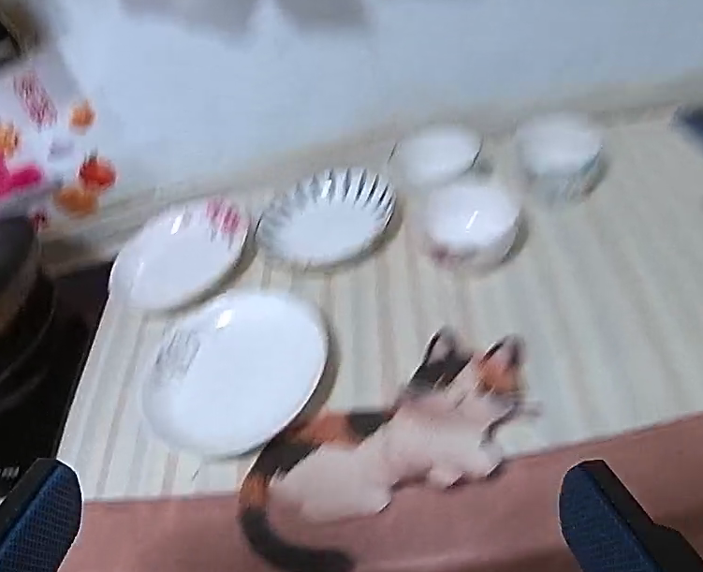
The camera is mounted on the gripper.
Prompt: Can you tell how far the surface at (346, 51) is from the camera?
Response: Roughly 69.6cm.

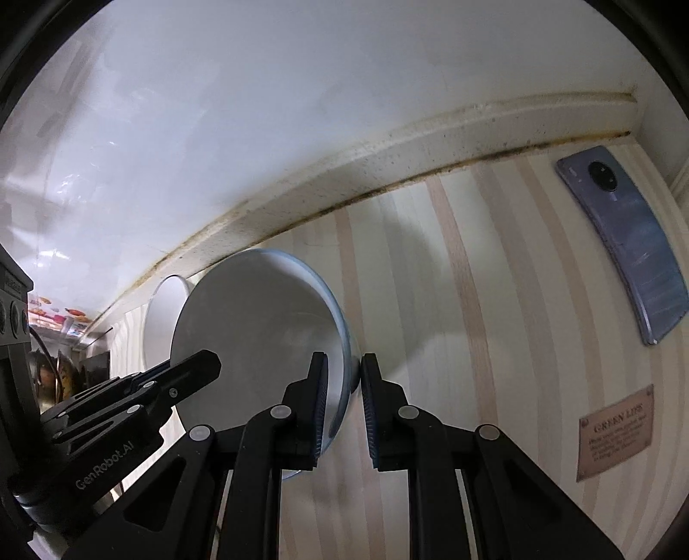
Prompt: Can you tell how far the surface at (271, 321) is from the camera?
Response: Roughly 16.3cm.

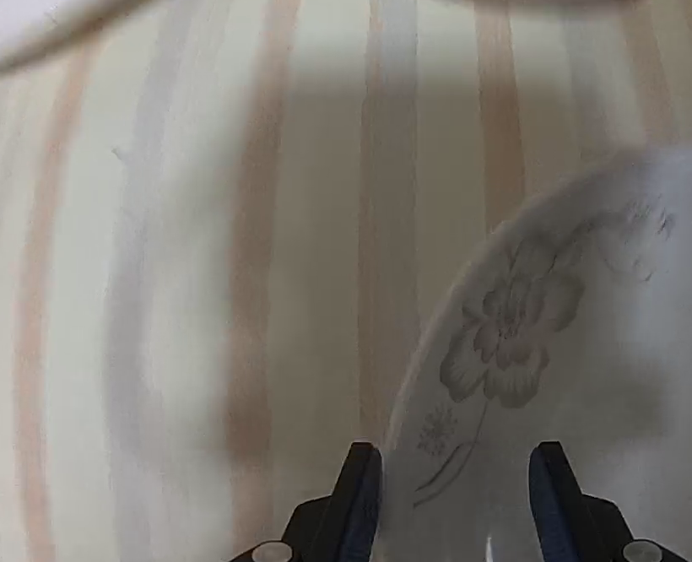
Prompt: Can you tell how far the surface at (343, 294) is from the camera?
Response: Roughly 15.2cm.

